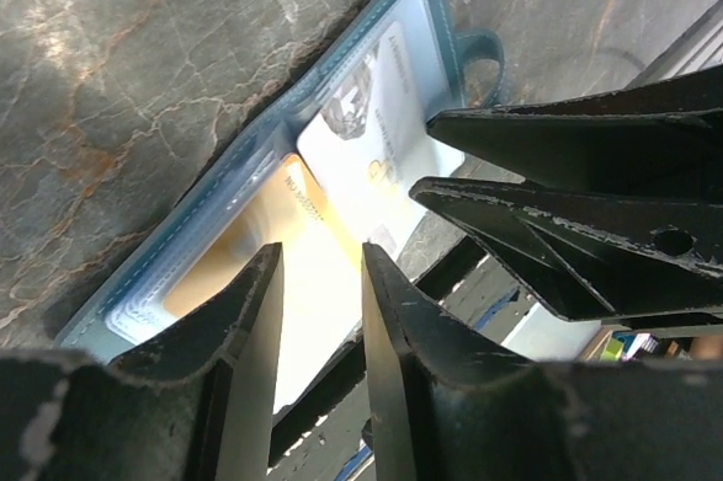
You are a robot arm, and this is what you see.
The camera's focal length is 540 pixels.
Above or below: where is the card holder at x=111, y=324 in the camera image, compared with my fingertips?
below
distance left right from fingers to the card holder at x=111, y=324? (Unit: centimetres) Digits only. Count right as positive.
-5.4
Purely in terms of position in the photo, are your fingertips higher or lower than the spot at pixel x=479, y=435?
higher
